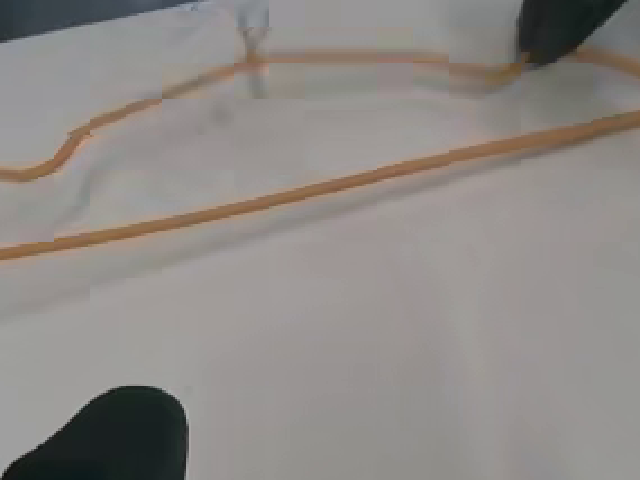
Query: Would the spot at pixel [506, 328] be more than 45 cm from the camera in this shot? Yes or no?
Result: no
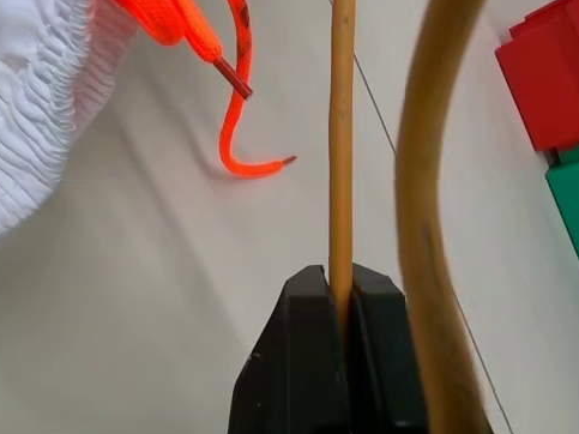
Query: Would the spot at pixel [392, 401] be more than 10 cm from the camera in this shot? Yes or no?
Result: no
